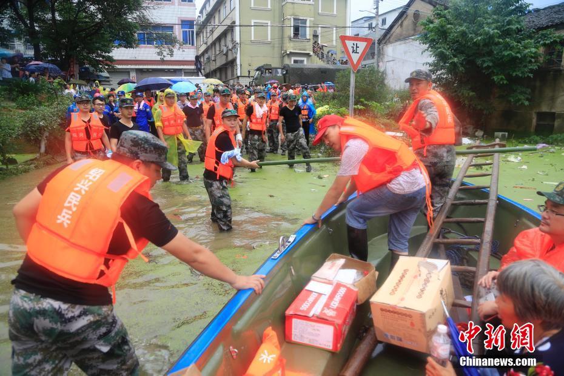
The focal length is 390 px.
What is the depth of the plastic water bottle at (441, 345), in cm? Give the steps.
Opposite edges: (443, 324), (439, 364)
Physical span ≈ 18.1 cm
Span in pixels = √((443 - 439)² + (364 - 324)²) = 40 px
Distance = focal length · physical span / span in pixels = 390 · 18.1 / 40 = 176.5 cm
